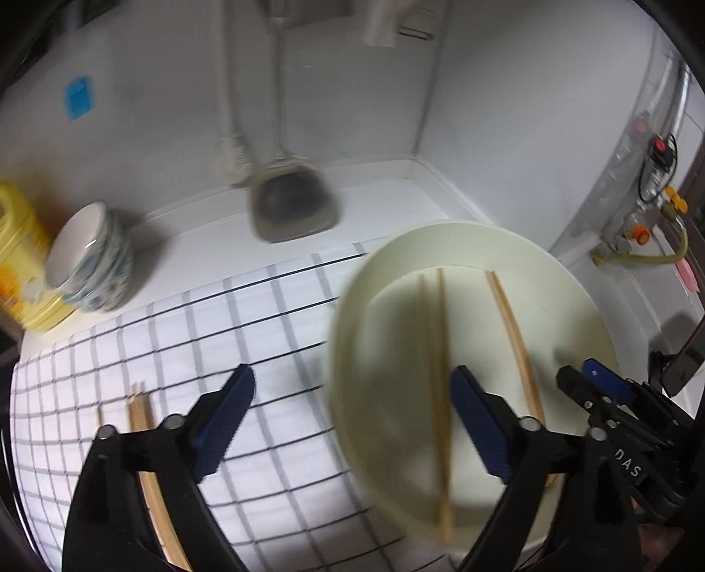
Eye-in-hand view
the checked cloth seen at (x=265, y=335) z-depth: 0.24 m
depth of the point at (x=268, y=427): 0.20 m
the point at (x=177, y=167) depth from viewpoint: 0.25 m
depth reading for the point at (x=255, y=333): 0.24 m
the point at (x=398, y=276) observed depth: 0.26 m
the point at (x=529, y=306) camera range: 0.26 m
